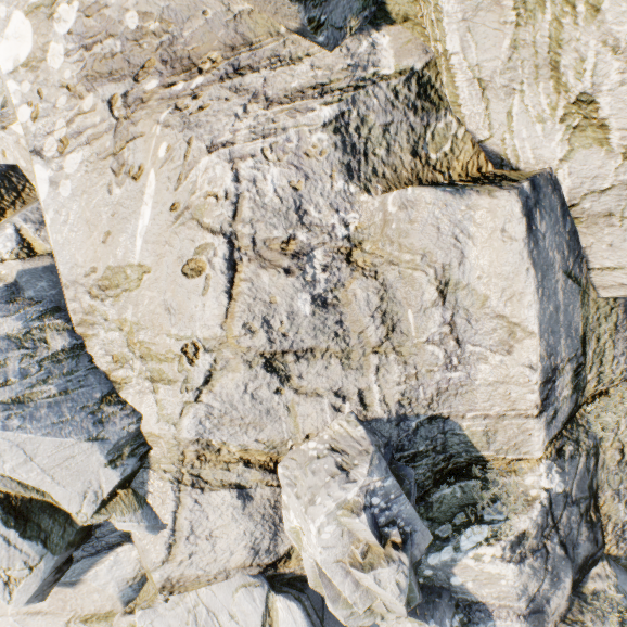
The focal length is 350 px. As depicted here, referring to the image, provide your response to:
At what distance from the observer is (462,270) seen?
5945 mm

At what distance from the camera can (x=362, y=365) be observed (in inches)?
257

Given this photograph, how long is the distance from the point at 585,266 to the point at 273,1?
7.09m

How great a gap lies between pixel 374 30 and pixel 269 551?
9884mm

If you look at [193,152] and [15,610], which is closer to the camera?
[193,152]

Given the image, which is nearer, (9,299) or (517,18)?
(517,18)

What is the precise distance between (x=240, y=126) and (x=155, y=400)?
510 centimetres

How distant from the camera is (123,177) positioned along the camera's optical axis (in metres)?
6.40

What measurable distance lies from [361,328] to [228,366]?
254 centimetres

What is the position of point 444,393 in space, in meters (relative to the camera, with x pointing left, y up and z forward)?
(-2.59, -1.59, 6.73)

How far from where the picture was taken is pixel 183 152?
6.00 meters

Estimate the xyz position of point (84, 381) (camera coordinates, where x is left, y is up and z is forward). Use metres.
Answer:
(4.32, -1.30, 6.65)

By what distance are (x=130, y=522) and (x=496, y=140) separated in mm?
9655

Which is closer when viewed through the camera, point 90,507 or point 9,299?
point 90,507

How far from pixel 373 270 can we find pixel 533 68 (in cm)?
361

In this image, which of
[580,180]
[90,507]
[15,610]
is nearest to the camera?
[580,180]

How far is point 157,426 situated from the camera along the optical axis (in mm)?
6584

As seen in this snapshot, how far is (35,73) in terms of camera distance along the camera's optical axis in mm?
6706

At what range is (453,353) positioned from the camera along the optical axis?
6434mm

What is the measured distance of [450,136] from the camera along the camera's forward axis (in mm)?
6029

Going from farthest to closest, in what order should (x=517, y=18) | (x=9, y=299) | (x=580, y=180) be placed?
(x=9, y=299) → (x=580, y=180) → (x=517, y=18)

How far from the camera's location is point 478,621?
767cm

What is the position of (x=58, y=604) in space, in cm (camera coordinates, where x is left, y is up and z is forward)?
(555, -636, 749)
